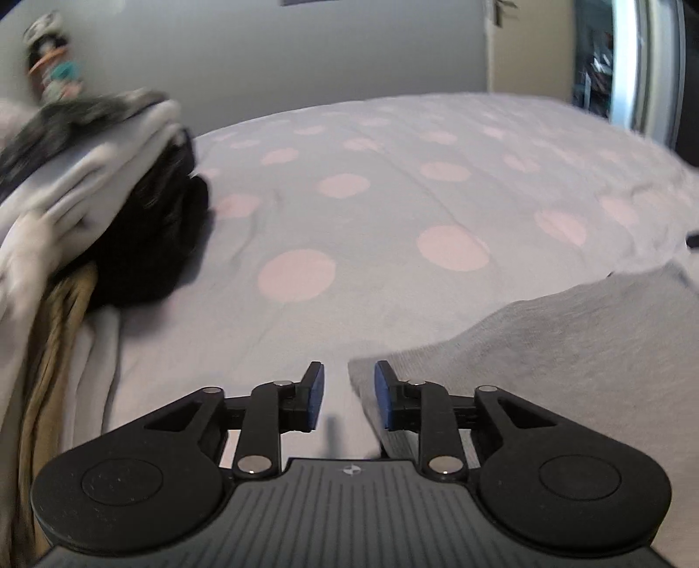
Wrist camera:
measured depth of the spot at [399, 101]	0.868 m
the spot at [504, 346] observed depth	0.205 m
the spot at [190, 278] range from camera	0.311 m
